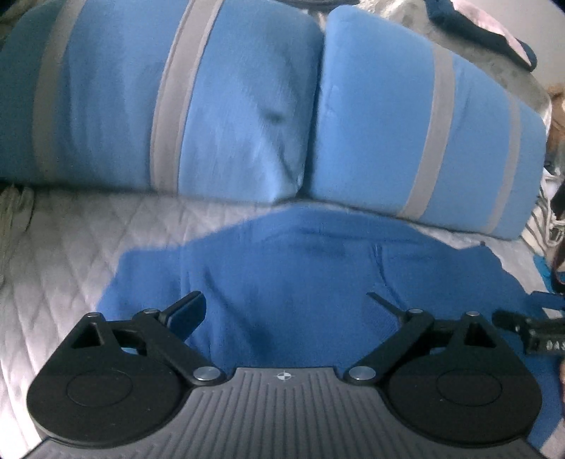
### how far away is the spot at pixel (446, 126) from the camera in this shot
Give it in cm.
33.8

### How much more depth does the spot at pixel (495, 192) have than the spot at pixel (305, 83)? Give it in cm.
8.6

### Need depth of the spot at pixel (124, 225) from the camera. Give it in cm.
28.4

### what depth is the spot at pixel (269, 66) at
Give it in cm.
28.0

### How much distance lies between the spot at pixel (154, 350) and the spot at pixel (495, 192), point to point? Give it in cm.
58.2

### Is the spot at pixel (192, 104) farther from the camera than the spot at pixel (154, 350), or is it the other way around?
spot at pixel (192, 104)

